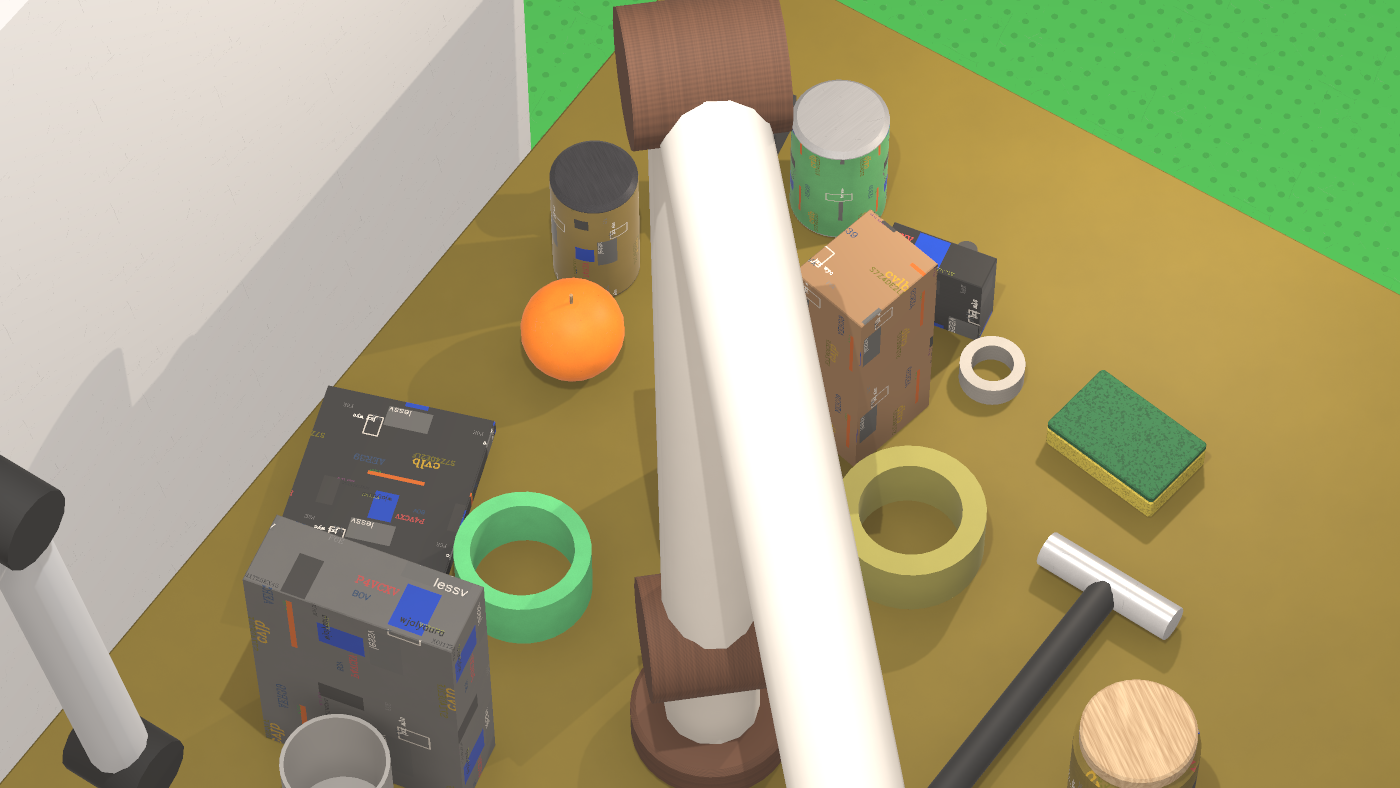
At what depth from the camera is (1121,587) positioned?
3715 millimetres

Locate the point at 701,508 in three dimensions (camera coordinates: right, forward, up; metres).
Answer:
(0.001, 3.391, -0.076)

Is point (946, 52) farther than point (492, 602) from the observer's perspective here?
Yes

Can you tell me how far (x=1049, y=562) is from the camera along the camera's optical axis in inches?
147.08

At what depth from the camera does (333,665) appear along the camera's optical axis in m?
3.545

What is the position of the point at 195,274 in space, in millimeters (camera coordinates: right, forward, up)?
(-397, 4030, 94)

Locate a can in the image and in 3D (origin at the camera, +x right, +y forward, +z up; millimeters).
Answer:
(838, 155), at (103, 3826, 178)

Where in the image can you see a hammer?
[1058,650]

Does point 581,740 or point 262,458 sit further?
point 262,458

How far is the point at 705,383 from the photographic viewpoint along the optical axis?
10.760ft

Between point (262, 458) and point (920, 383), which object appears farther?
point (262, 458)

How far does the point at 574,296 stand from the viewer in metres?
3.801

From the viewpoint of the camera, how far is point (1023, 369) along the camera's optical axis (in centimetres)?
382.8

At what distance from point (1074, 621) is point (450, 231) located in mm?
946

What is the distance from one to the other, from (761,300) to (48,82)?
821 mm

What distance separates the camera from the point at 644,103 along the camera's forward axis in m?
3.038

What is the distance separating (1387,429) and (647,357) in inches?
21.87

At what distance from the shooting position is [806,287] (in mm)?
3672

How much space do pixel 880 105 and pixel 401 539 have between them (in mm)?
488
